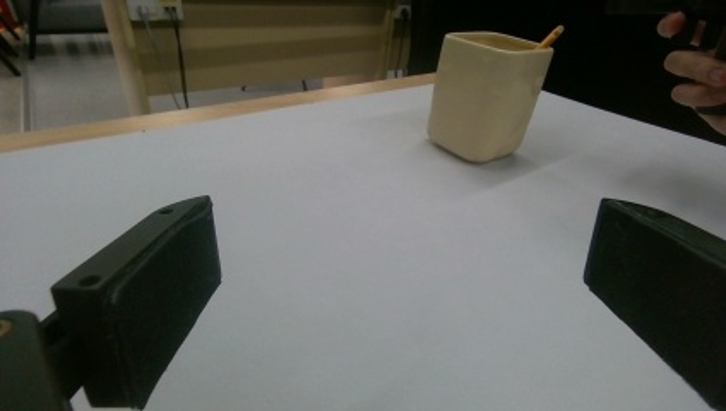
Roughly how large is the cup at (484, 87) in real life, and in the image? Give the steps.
Real size: about 13.7 cm
Opposite edges: (461, 156), (502, 34)
Size in pixels = sqrt((502 - 461)^2 + (156 - 34)^2) = 129 px
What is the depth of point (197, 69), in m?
1.473
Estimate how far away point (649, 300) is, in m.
0.078
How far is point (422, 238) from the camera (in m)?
0.272
